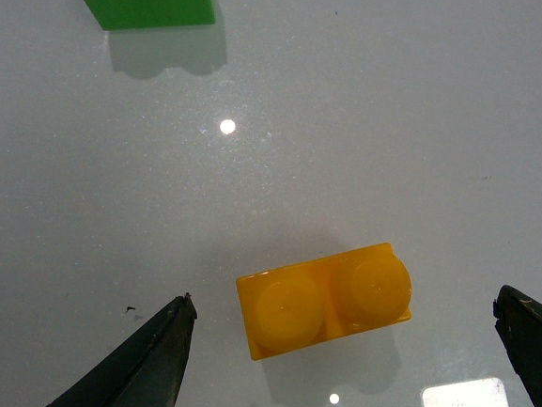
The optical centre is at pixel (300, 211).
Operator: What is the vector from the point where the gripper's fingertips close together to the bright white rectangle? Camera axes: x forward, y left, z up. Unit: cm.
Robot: (7.4, -7.4, -7.0)
